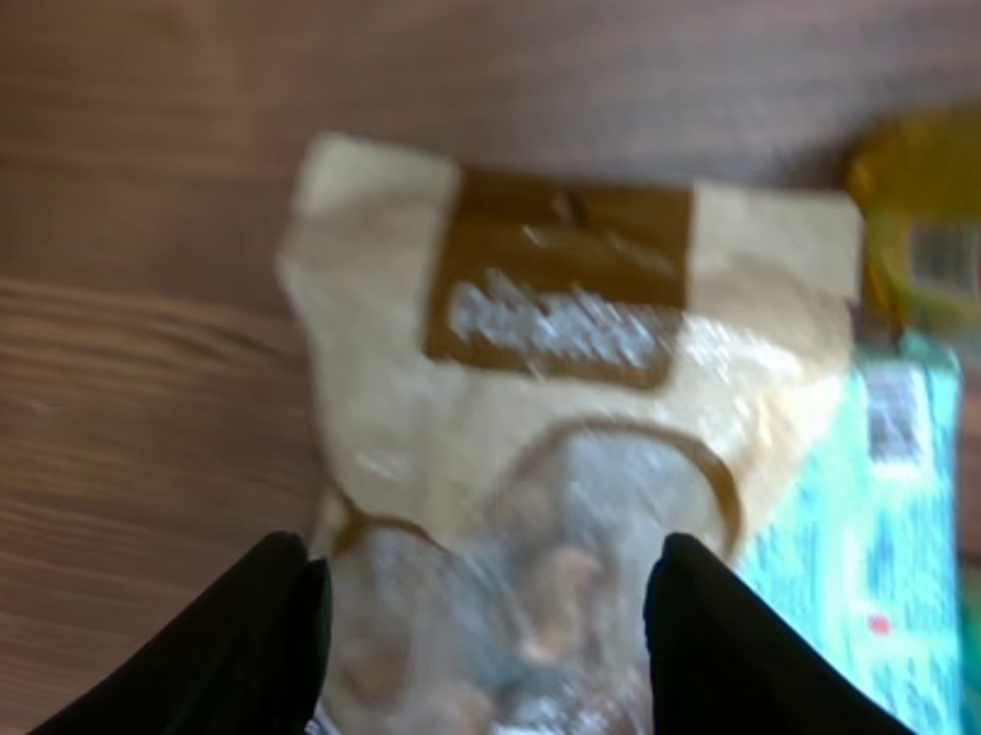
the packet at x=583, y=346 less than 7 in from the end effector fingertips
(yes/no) Yes.
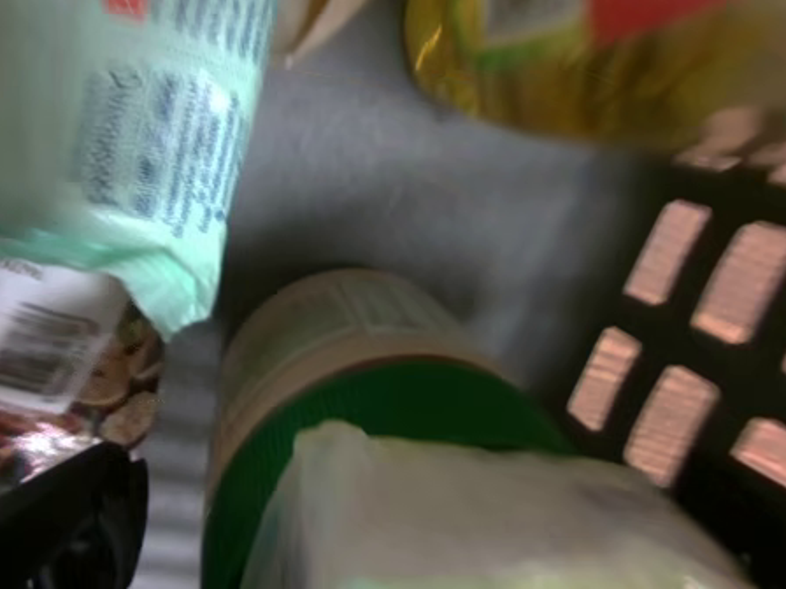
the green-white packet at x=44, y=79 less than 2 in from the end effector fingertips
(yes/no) No.
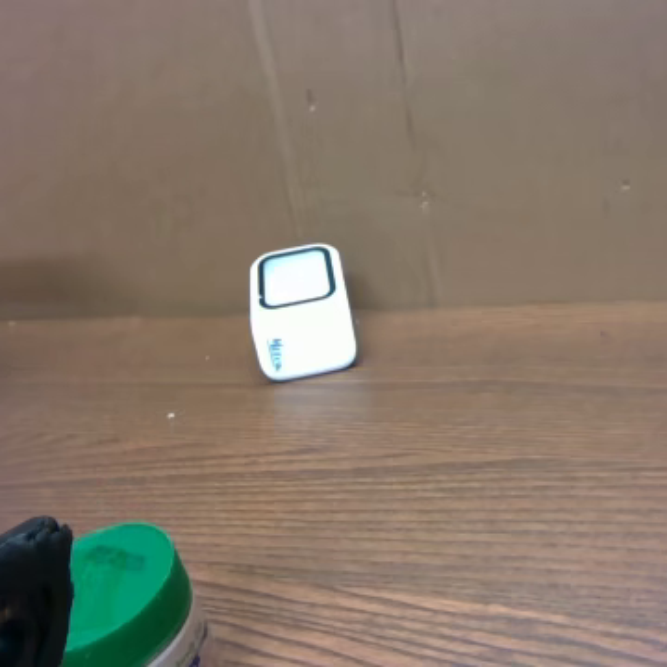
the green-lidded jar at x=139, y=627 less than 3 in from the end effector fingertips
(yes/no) No.
